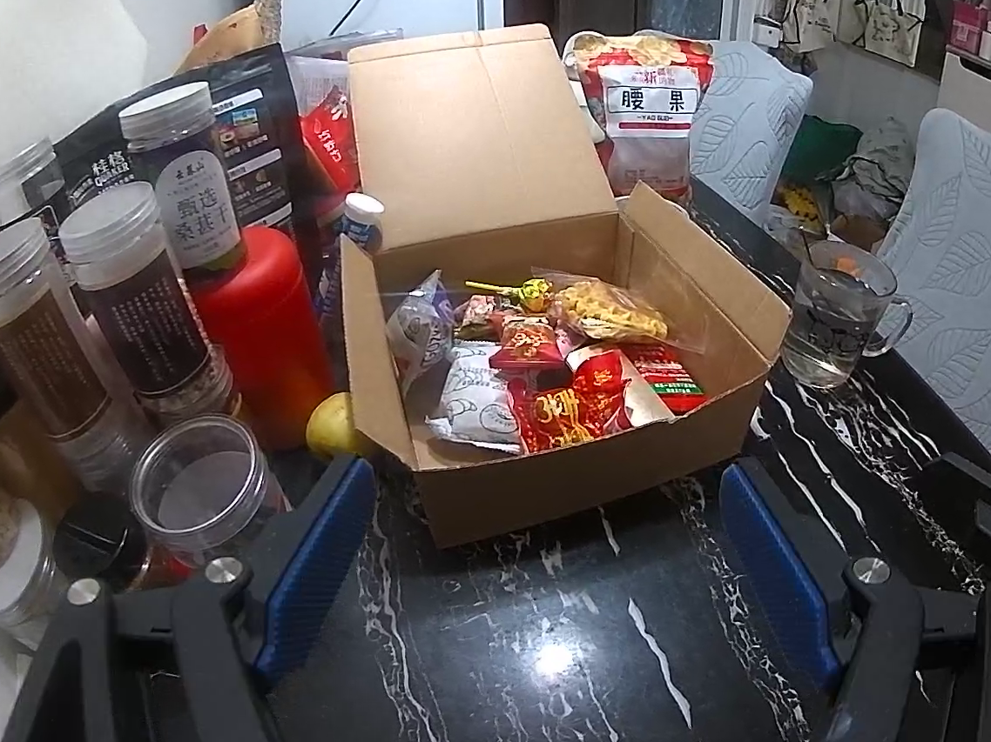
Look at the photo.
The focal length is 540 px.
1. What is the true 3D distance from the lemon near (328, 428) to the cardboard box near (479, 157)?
roughly 0.283m
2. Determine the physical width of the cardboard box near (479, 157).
roughly 0.279m
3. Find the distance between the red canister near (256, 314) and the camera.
roughly 0.306m
